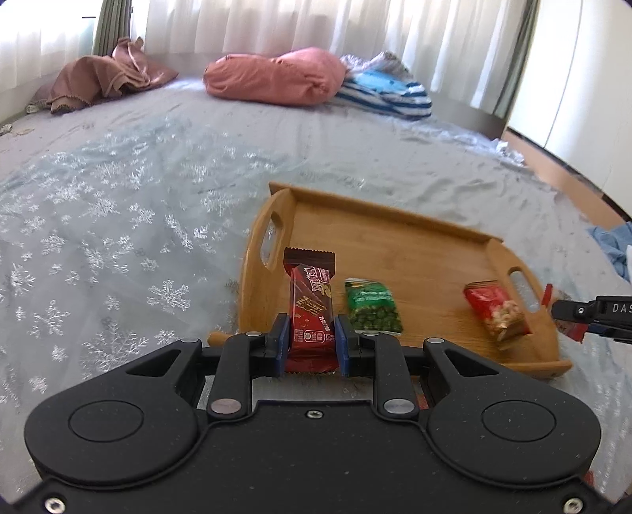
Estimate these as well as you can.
What's the distance to the point at x=414, y=249 from the camera position? Reply in plain English.
0.361 metres, roughly.

The point at x=215, y=110 — depth? Reply in plain English.
The point at x=215, y=110 sits about 0.735 metres away.

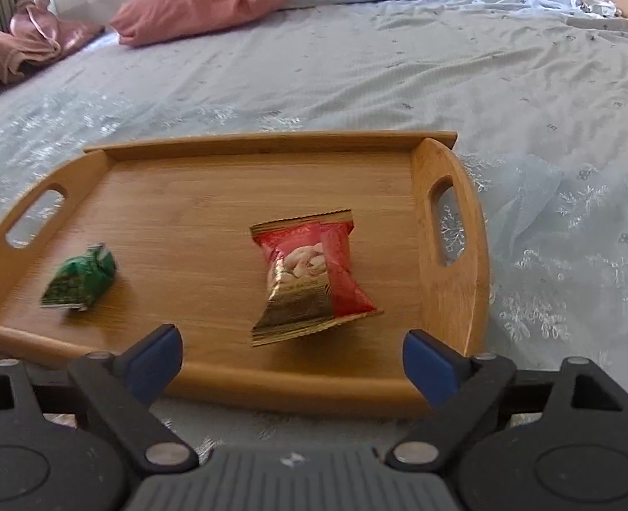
What's the distance to the point at x=149, y=116 from the camera position? Reply in plain English.
0.497 metres, roughly.

The point at x=146, y=327 — depth? Reply in plain English.
The point at x=146, y=327 sits about 0.239 metres away.

